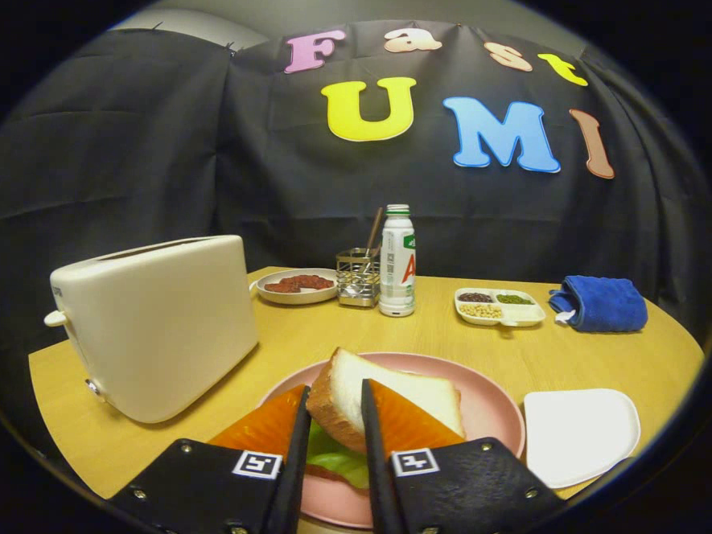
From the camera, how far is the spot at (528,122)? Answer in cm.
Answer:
~57.2cm
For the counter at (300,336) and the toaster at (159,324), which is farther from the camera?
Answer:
the counter
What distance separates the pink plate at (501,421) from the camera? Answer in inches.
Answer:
~6.1in
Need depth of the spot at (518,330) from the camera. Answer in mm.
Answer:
~344mm
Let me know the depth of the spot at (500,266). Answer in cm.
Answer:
~70.0cm
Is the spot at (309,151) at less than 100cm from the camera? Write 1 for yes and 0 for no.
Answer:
1
